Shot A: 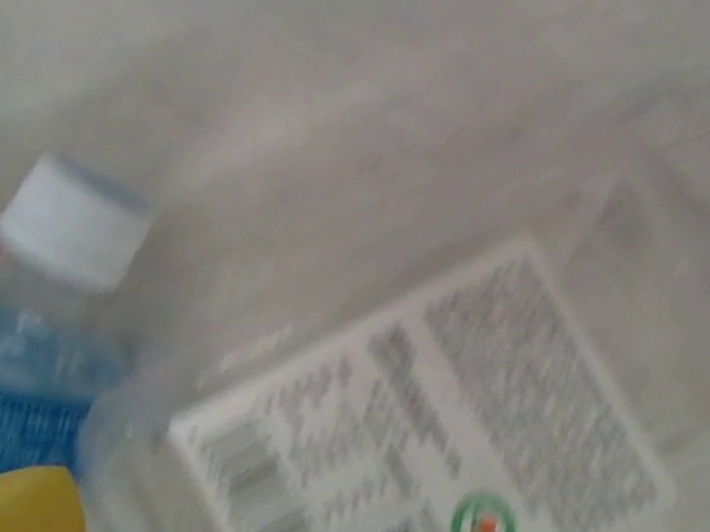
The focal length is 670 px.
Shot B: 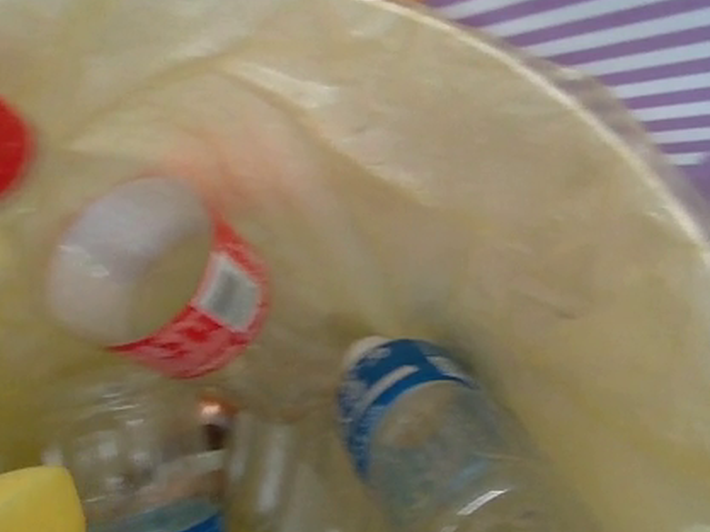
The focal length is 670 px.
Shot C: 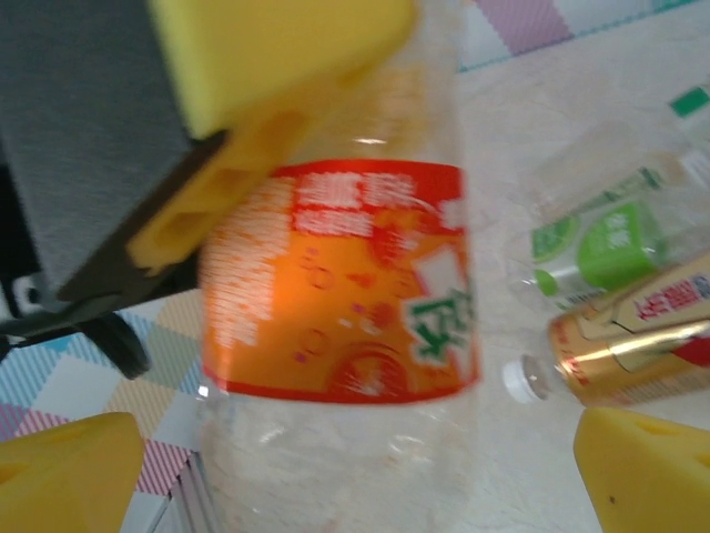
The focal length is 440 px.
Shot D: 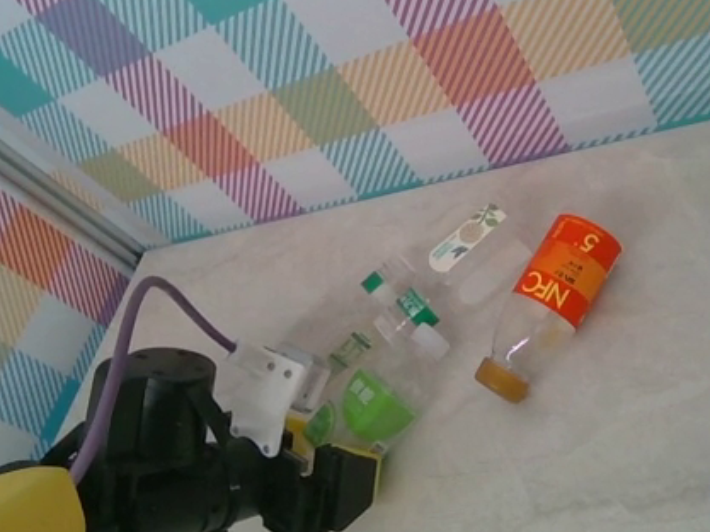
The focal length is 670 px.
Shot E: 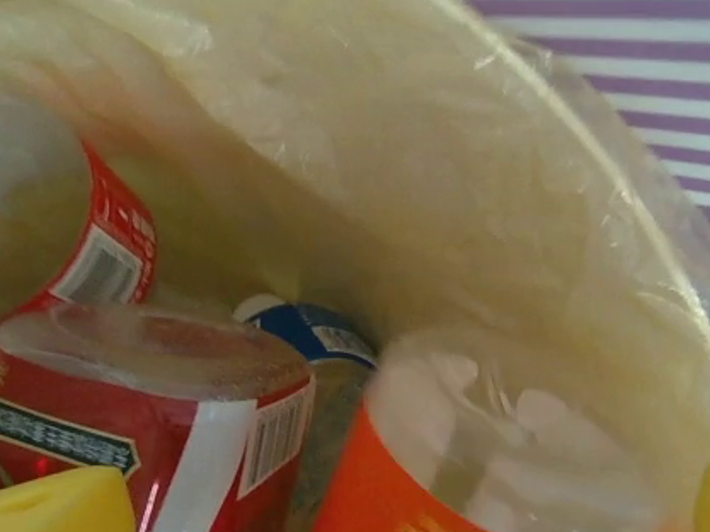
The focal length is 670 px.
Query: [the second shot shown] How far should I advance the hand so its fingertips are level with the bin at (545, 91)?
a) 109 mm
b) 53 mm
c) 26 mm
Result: a
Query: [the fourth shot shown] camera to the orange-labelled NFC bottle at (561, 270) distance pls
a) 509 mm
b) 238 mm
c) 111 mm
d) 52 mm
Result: a
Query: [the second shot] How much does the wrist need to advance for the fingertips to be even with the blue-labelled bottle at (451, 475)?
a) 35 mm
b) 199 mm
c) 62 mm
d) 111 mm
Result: d
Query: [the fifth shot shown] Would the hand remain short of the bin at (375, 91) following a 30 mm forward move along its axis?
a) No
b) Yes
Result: b
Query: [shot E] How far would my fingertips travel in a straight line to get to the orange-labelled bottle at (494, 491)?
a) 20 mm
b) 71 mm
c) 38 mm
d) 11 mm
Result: c
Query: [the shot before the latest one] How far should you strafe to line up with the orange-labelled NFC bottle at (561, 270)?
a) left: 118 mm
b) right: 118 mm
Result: b
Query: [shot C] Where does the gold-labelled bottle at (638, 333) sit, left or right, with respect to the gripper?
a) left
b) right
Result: b
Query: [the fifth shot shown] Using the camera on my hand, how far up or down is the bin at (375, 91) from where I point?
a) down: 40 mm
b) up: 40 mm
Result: b
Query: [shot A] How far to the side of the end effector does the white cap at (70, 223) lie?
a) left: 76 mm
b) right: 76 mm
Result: a
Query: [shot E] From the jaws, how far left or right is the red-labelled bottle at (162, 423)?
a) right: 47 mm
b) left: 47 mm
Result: b
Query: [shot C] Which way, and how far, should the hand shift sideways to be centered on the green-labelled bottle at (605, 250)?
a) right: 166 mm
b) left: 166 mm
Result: a
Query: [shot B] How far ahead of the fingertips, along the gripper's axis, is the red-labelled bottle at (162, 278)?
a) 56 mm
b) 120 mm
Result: b
